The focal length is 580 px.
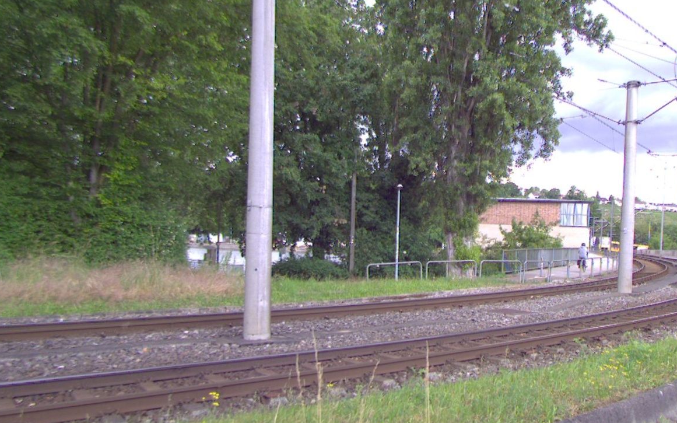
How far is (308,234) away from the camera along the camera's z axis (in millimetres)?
27508

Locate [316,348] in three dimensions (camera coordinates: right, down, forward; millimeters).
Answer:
(-306, 1979, 8703)

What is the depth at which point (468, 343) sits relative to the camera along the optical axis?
9.19 m

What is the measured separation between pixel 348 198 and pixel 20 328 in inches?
715

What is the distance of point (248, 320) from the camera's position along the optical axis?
29.9 ft

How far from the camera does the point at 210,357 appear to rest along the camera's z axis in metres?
7.85

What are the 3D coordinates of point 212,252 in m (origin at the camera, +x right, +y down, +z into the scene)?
(-3.62, 1.17, 17.57)

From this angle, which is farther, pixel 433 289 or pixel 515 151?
pixel 515 151

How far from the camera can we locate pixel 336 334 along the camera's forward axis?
9.76 m

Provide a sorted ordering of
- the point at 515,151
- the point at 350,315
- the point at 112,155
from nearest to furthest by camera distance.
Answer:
the point at 350,315, the point at 112,155, the point at 515,151

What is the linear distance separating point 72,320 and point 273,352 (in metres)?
5.48

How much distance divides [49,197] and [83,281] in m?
4.26

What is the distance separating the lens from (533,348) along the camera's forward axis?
7.69 meters

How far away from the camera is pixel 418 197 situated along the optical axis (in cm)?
3308

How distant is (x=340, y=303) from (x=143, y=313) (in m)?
4.22

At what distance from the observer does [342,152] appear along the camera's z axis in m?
26.0

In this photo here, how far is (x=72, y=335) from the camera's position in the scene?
8882mm

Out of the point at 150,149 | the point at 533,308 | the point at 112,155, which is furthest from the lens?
the point at 150,149

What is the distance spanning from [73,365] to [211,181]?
14.2 m

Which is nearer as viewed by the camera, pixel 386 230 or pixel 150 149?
pixel 150 149

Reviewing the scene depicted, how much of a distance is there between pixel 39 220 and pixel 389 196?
16119 millimetres

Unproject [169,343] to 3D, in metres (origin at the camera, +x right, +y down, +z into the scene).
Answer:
(-2.32, 1.78, 8.31)

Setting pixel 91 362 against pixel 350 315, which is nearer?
pixel 91 362
